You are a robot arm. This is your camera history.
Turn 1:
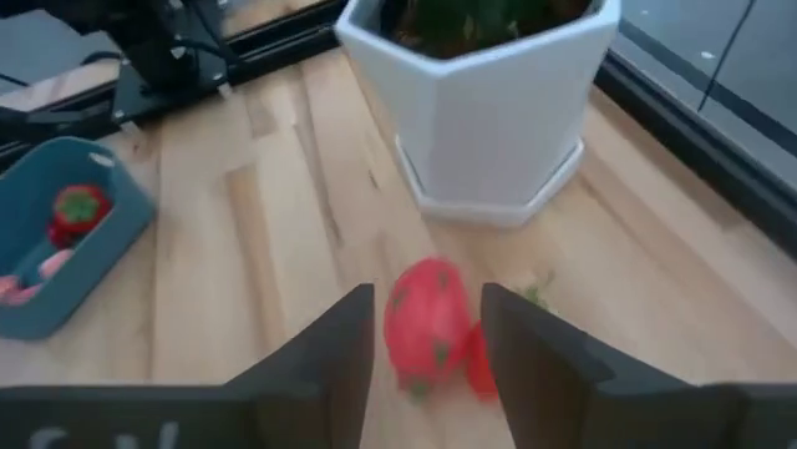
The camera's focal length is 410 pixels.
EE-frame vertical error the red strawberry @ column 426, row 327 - 6.3 centimeters down
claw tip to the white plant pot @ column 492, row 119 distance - 11.6 centimeters
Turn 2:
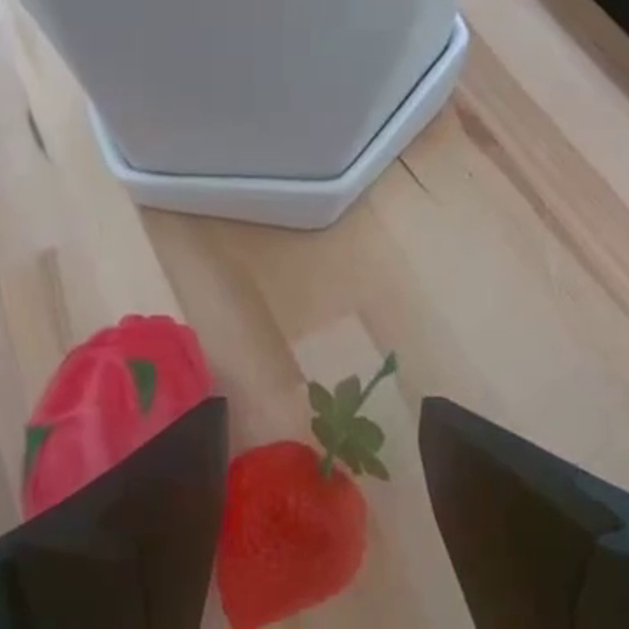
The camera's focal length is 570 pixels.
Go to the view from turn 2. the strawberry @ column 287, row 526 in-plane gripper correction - 0.9 centimeters to the left / 3.0 centimeters down
